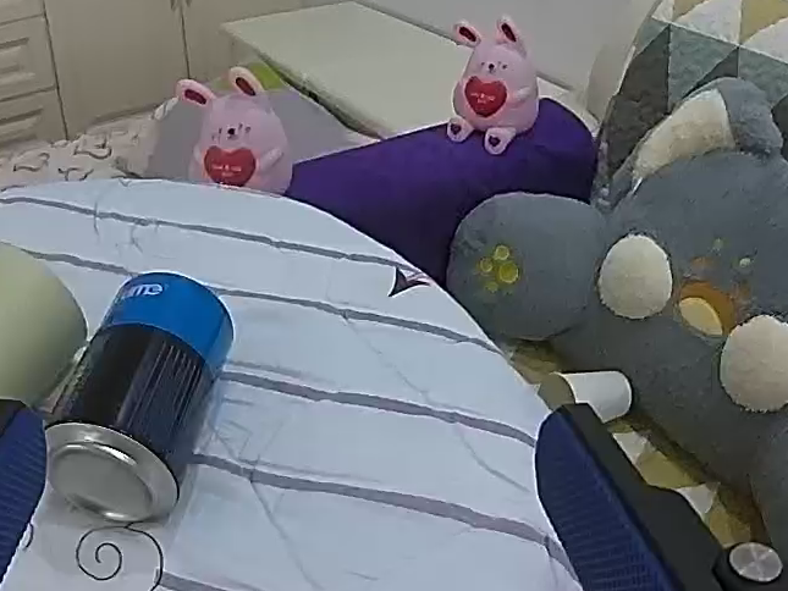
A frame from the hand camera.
Working right-to-left across the frame, which of the grey plush toy seen at (750, 286) and the black-and-blue cooling-towel can seen at (132, 396) gets handled last, the grey plush toy seen at (750, 286) or the black-and-blue cooling-towel can seen at (132, 396)?
(A) the grey plush toy
(B) the black-and-blue cooling-towel can

(B) the black-and-blue cooling-towel can

After the grey plush toy seen at (750, 286) and the black-and-blue cooling-towel can seen at (132, 396) trade places, the grey plush toy seen at (750, 286) ends up on which side of where it started in the image, left or right?
(A) left
(B) right

(A) left

